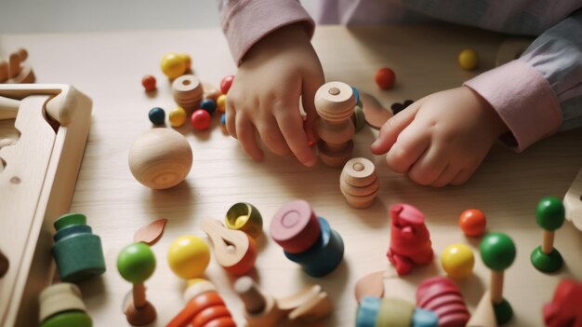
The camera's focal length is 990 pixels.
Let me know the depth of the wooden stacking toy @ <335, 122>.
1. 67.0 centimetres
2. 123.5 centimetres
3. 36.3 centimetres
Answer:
1
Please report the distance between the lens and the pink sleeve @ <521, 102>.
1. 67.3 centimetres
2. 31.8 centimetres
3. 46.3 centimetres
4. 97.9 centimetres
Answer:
1
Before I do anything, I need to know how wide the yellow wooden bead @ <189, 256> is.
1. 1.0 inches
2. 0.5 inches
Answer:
1
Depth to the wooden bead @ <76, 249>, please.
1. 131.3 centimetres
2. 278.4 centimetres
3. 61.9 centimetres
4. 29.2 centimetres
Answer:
3
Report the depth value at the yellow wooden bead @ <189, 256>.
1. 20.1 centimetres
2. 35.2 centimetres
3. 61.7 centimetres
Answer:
3
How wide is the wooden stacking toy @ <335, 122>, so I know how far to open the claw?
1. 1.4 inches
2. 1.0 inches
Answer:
2
